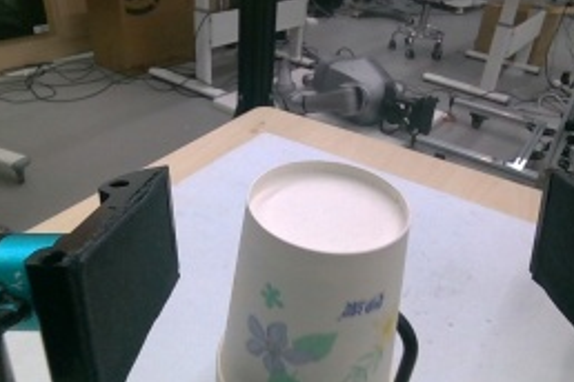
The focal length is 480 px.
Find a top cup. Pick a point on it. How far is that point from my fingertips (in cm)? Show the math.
Where the fingertips would meet: pixel (352, 222), depth ~ 11.4 cm
Top cup: pixel (323, 283), depth ~ 13.9 cm
Forward = object depth - fingertip depth = 13.9 - 11.4 = 2.5 cm
Right of the fingertips ~ -0.6 cm
Down from the fingertips ~ 1.9 cm
Distance = sqrt(forward**2 + right**2 + down**2) = sqrt(2.5**2 + (-0.6)**2 + 1.9**2) = 3.2 cm
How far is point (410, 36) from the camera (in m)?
3.33
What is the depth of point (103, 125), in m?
1.95
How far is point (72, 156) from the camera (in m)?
1.74
